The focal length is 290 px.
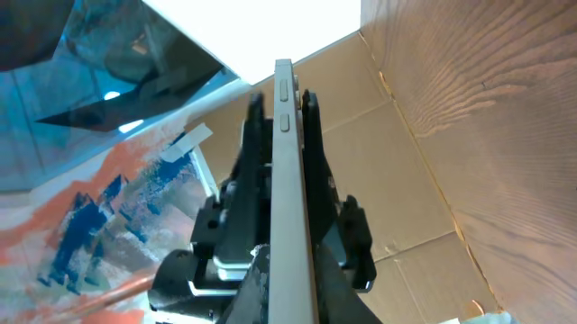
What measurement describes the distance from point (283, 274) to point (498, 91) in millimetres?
373

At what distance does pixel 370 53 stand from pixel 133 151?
77.8 cm

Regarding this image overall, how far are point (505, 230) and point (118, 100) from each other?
0.891 m

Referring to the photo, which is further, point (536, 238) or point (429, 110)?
point (429, 110)

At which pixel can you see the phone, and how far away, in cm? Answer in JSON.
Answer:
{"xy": [284, 135], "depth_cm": 10.1}

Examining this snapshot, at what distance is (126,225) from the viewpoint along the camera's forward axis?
0.940 m

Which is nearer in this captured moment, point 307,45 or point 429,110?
point 429,110

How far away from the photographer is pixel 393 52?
632mm

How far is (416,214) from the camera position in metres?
0.781

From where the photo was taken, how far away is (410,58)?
555mm

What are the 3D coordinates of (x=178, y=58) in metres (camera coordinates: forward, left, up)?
(0.709, 0.262, 0.248)

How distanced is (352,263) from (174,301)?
5.58 inches

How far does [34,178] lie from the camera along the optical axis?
3.100ft

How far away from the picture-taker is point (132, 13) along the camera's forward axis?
545 mm

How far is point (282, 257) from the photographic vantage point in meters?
0.070

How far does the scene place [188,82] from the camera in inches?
31.95

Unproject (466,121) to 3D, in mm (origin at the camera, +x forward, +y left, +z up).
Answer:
(441, -275, 60)
